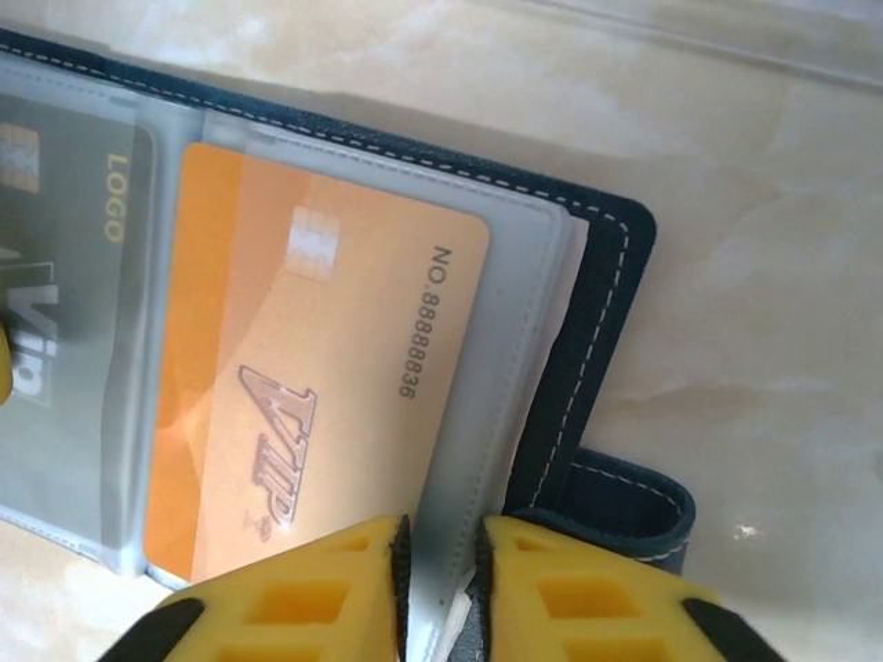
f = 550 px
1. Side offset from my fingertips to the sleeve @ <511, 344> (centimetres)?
Right 1.0 cm.
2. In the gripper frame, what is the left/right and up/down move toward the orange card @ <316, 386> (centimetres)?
Left 2.2 cm, then up 2.4 cm.
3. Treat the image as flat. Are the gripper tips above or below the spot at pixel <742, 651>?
Above.
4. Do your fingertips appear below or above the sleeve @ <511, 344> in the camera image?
Below.
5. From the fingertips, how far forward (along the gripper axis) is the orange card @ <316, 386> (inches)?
Around 0.4 in.
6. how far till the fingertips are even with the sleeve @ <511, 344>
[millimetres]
Around 6 mm.
